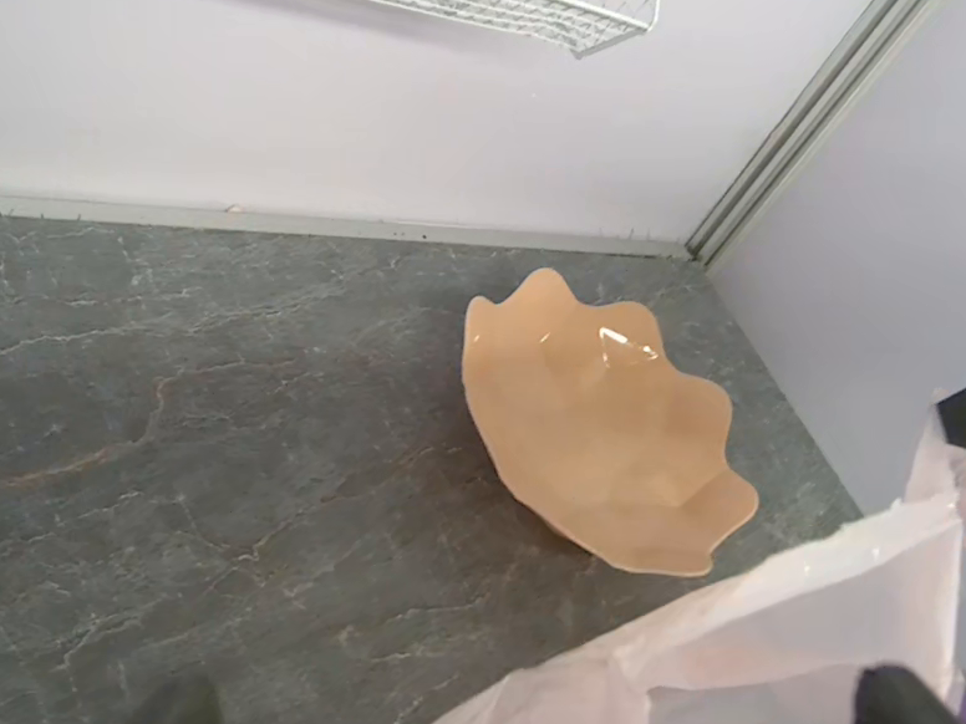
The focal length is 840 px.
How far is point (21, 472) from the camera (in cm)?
45.5
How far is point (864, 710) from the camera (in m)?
0.093
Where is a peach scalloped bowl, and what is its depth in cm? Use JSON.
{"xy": [588, 443], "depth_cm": 66.9}
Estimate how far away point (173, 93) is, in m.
0.599
